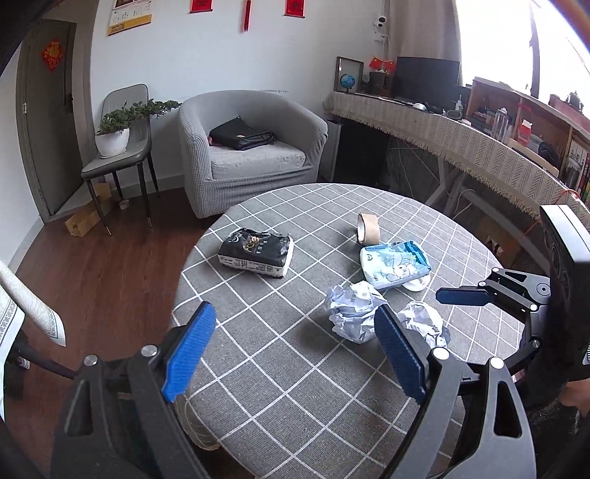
**Question:** Depth-wise, the plant near (x=118, y=136) or the long desk near (x=461, y=136): which comes first? Format: JSON
**Answer:** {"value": "long desk"}

**Question:** Which is the more distant of the surface at (x=174, y=307) and the grey armchair near (x=258, y=163)? Format: JSON
**Answer:** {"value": "grey armchair near (x=258, y=163)"}

**Question:** Can you tell if the surface at (x=449, y=149) is closer to the camera than the surface at (x=240, y=324)? Format: JSON
**Answer:** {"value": false}

**Question:** Depth estimate for the surface at (x=125, y=170), please. Measure in millimetres. Format: JSON
**Answer:** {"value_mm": 1224}

**Question:** Does the surface at (x=407, y=151) lie beyond 590 millimetres of the camera? Format: JSON
**Answer:** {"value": true}

**Question:** how far apart the grey armchair near (x=258, y=163) and the plant near (x=118, y=136)
Measure in millimetres. Format: JSON
**Answer:** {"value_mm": 818}

